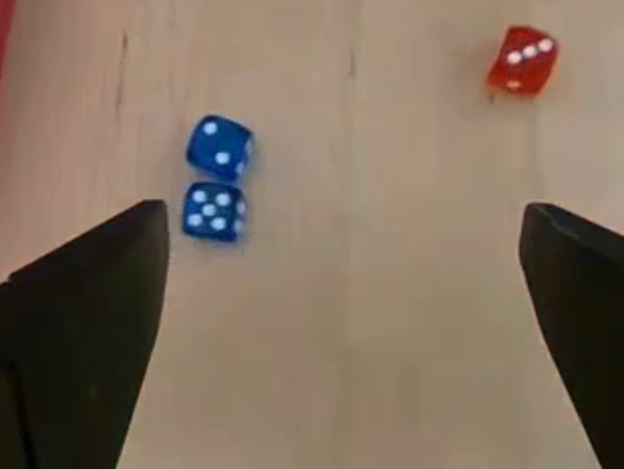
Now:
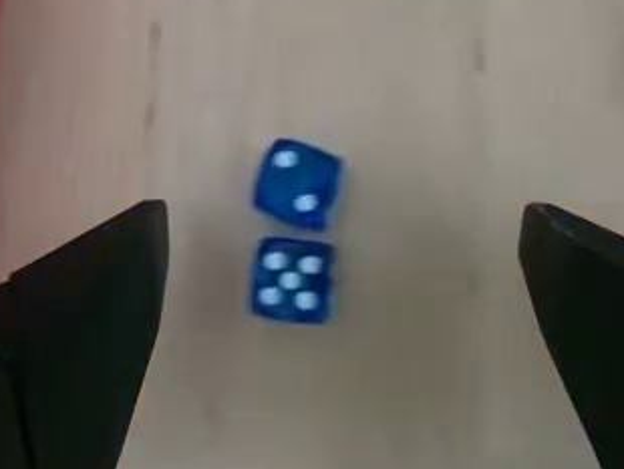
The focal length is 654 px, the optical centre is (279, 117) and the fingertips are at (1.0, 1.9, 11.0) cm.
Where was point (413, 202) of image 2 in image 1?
[301, 164]
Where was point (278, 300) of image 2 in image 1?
[200, 223]
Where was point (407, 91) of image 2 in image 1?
[301, 88]
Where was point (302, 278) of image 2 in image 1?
[218, 209]
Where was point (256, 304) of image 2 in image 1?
[186, 226]
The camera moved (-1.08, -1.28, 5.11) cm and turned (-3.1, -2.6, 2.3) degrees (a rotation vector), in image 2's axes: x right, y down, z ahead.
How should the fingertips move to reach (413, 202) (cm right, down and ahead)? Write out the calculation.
In image 1: (301, 164)
Lens distortion: small
Corrected for the turn = (301, 164) rotated by (3.1, 2.6, -2.3) degrees = (332, 127)
Disparity in x = 332 − 413 = -81 px
Pixels from centre = 332 − 279 = 53 px
Depth = (focal length × move right − pixels from centre × move ahead) ÷ disparity = (654 × (-1.08) − 53 × 5.11) ÷ (-81) = (-706.32 − 270.83) ÷ (-81) = -977.15 ÷ (-81) = 12.1 cm
Right of the camera = (x − centre x) × depth ÷ focal length = (413 − 279) × 12.1 ÷ 654 = 2.5 cm
Down from the camera = (y − centre y) × depth ÷ focal length = (202 − 117) × 12.1 ÷ 654 = 1.6 cm
Offset = (right, down, depth) − fingertips = (2.5, 1.6, 12.1) − (1.0, 1.9, 11.0) = (1.5, -0.3, 1.1) cm
Is that point where the fingertips would close? maybe
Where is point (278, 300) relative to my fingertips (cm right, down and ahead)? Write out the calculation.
In image 1: (200, 223)
Lens distortion: small
Corrected for the turn = (200, 223) rotated by (3.1, 2.6, -2.3) degrees = (234, 189)
Disparity in y = 189 − 300 = -111 px
Pixels from centre = 189 − 117 = 72 px
Depth = (focal length × move down − pixels from centre × move ahead) ÷ disparity = (654 × (-1.28) − 72 × 5.11) ÷ (-111) = (-837.12 − 367.92) ÷ (-111) = -1205.04 ÷ (-111) = 10.9 cm
Right of the camera = (x − centre x) × depth ÷ focal length = (278 − 279) × 10.9 ÷ 654 = 0.0 cm
Down from the camera = (y − centre y) × depth ÷ focal length = (300 − 117) × 10.9 ÷ 654 = 3.1 cm
Offset = (right, down, depth) − fingertips = (0.0, 3.1, 10.9) − (1.0, 1.9, 11.0) = (-1.0, 1.2, -0.1) cm
Is that point where the fingertips would close? yes
